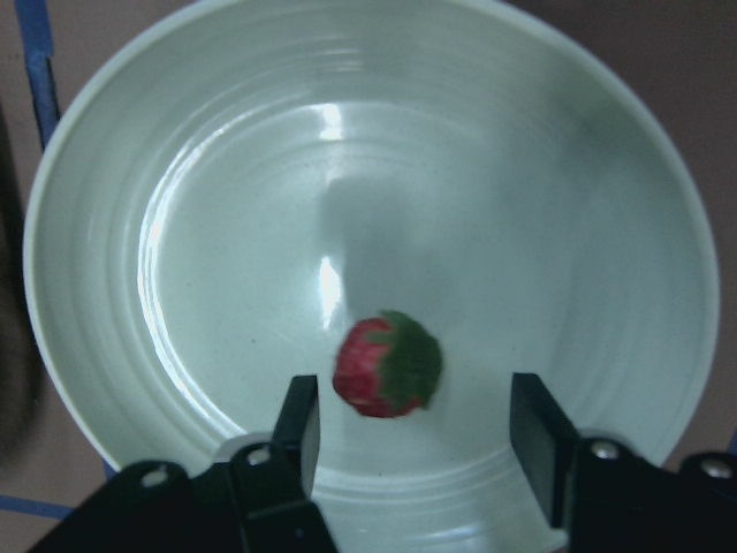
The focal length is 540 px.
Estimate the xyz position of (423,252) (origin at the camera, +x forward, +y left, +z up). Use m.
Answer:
(0.163, -0.014, 0.007)

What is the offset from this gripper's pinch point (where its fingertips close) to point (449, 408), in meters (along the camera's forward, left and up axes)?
(0.027, -0.013, -0.008)

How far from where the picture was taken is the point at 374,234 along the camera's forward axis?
162 millimetres

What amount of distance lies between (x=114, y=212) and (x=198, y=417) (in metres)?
0.08

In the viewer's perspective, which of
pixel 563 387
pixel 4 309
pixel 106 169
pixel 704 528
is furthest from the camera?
pixel 4 309

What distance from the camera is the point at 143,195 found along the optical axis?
159mm

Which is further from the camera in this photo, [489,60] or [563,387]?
[563,387]

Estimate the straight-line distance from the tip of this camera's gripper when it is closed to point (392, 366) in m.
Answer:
0.01

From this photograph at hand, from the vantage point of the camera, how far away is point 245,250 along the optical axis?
16.8 cm

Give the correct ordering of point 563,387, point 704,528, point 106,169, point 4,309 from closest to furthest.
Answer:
point 704,528
point 106,169
point 563,387
point 4,309

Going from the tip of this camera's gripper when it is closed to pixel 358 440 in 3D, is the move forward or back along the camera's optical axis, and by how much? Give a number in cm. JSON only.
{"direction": "forward", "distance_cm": 3.7}

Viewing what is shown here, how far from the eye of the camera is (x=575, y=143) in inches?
5.38

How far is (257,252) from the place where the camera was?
0.17m

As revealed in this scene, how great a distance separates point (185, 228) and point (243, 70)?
0.05 meters

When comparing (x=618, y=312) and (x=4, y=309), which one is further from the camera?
(x=4, y=309)

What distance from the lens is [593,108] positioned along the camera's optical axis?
0.417ft

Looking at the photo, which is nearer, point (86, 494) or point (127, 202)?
point (127, 202)

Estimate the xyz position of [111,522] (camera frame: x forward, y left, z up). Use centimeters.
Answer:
(9.0, 4.5, -4.1)

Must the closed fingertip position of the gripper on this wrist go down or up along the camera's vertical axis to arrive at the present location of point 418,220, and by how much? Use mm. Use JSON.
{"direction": "up", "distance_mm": 55}

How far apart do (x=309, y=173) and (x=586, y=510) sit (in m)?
0.11

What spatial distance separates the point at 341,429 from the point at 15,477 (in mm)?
157

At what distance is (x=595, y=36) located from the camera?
13.6 cm

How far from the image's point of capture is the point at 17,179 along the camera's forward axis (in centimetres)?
17.3

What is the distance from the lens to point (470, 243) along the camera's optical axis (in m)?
0.16

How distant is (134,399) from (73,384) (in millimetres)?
20

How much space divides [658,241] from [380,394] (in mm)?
89

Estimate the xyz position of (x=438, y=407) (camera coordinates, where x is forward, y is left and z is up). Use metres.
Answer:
(0.187, -0.021, -0.046)
